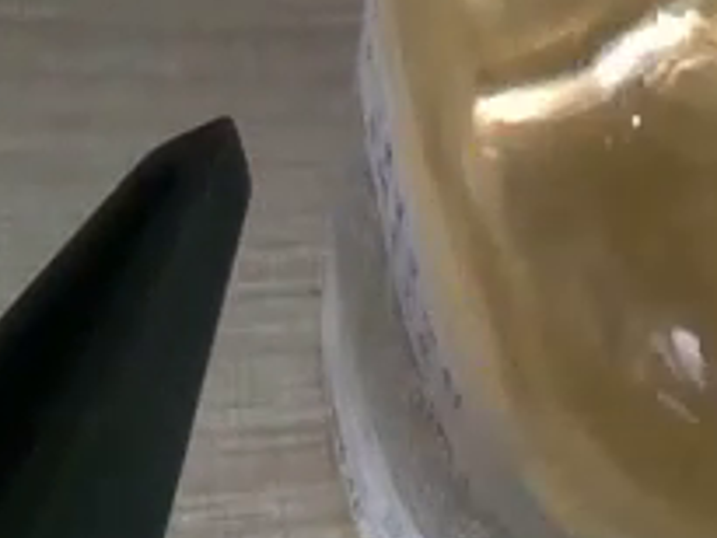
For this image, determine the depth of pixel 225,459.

around 7.5in

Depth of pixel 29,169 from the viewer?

around 8.1in

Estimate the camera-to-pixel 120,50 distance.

around 8.5in

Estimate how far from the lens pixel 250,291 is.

around 7.9in

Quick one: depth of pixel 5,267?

around 7.9in

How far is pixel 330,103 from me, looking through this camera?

around 8.4in

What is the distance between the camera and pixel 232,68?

around 8.5in

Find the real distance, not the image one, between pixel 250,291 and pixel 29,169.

around 1.7in

